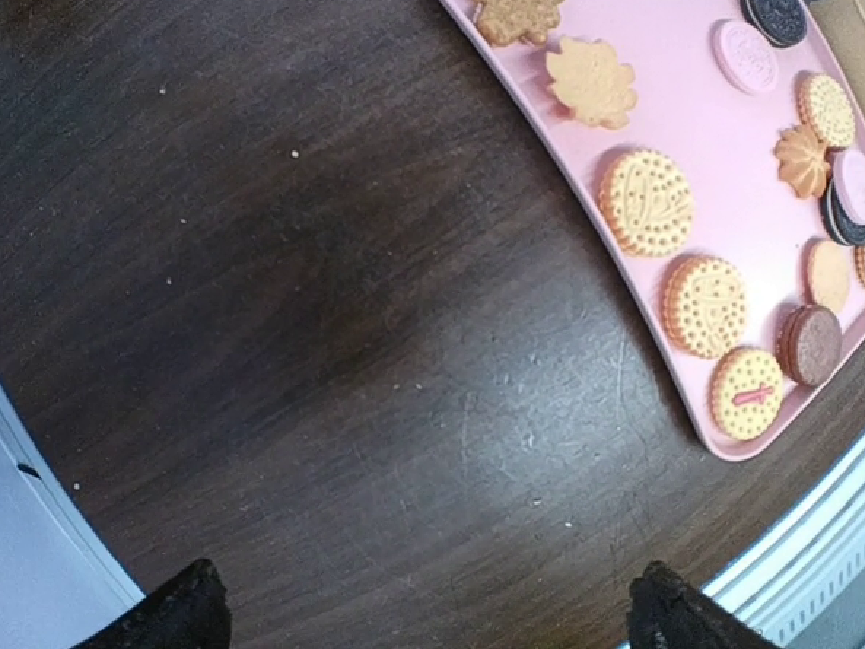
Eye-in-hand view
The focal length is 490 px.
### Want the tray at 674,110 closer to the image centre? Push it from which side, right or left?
Right.

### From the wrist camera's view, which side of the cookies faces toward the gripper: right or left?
Left.

